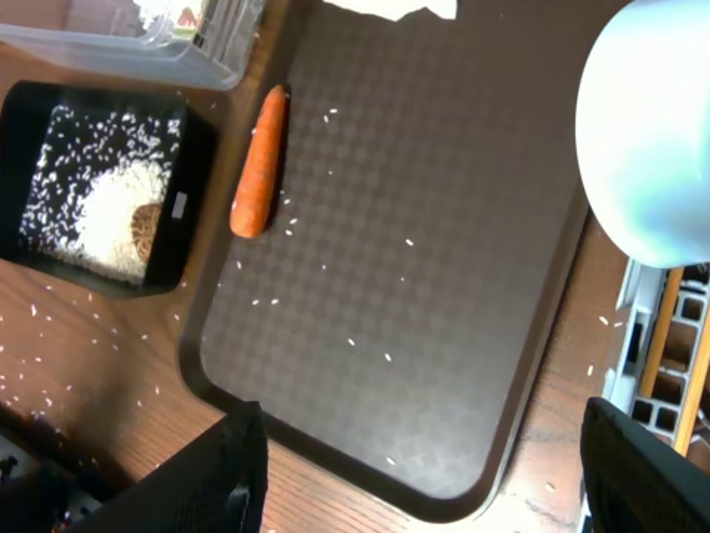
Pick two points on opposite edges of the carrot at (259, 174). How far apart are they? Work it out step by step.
True size ≈ 13.6 cm
Endpoints: (244, 237), (281, 86)
Size in the image = √((281 − 244)² + (237 − 86)²) = 155 px
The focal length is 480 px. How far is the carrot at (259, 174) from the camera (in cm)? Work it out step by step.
Depth = focal length × true size / size in the image = 480 × 13.6 / 155 = 42.1 cm
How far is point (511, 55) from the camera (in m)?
0.358
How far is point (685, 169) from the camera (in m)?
0.168
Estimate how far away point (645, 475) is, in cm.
6.9
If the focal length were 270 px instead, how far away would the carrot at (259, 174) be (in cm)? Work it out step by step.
Depth = focal length × true size / size in the image = 270 × 13.6 / 155 = 23.7 cm
